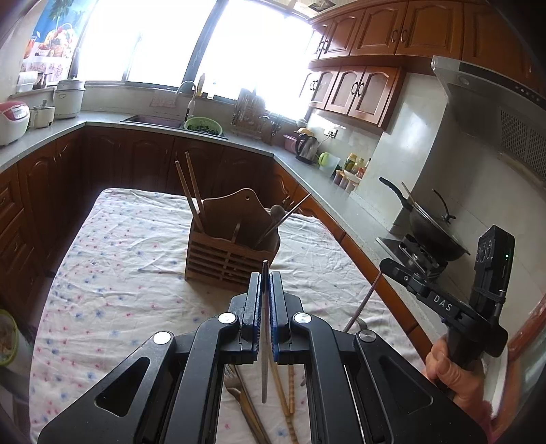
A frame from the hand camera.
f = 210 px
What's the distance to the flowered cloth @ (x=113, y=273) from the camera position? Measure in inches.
12.3
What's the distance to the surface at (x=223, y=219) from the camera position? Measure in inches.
14.9
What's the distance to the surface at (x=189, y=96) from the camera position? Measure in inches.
59.7
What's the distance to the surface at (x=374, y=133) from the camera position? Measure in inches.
49.0
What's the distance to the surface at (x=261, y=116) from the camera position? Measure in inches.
65.1
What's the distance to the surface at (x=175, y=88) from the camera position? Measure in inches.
61.1
